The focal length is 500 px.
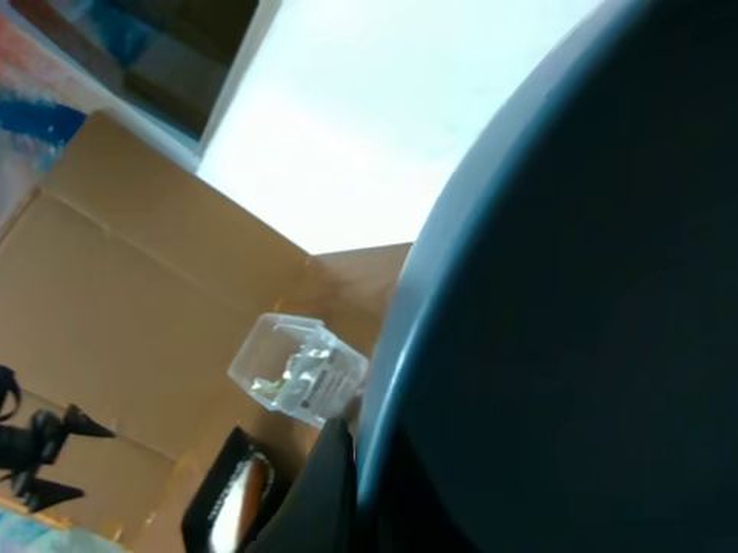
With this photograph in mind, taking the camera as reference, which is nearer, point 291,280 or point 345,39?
point 345,39

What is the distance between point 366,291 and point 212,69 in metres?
0.42

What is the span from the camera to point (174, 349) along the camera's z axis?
1197mm

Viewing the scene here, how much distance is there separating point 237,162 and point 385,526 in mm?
1012

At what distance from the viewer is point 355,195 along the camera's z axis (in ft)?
2.62

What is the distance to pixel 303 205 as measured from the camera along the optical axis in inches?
39.30

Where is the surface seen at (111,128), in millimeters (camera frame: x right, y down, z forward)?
(-605, -348, 1139)

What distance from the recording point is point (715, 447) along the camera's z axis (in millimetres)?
131

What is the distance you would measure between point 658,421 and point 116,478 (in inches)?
51.10

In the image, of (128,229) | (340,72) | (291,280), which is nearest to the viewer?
(340,72)

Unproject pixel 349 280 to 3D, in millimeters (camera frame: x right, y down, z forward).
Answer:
(-38, 7, 957)

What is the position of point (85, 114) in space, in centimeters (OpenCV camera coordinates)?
(-65.6, -37.5, 111.9)

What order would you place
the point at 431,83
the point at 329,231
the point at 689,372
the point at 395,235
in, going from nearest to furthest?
the point at 689,372
the point at 431,83
the point at 395,235
the point at 329,231

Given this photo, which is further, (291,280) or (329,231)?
(291,280)

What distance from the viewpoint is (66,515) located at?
1.10 metres

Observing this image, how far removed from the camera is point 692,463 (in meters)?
0.13

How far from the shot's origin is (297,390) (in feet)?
2.11

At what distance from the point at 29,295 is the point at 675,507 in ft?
4.12

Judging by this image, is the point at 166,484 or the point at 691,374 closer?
the point at 691,374

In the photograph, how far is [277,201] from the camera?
42.32 inches

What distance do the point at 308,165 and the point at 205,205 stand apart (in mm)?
522

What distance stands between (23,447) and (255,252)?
0.70m

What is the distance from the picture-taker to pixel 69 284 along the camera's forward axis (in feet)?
3.62
